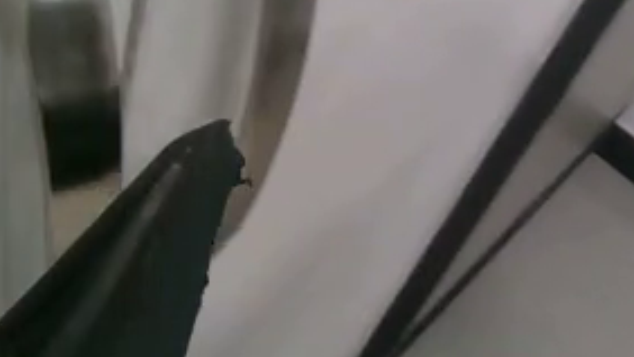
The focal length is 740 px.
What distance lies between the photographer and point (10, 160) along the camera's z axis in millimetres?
166

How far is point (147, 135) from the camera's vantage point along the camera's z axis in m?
0.206

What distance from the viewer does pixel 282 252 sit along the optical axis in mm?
336

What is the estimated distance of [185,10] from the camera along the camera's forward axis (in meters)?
0.189

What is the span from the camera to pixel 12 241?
7.08 inches

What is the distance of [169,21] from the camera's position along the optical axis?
187 millimetres

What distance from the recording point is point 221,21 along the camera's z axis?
20.3cm
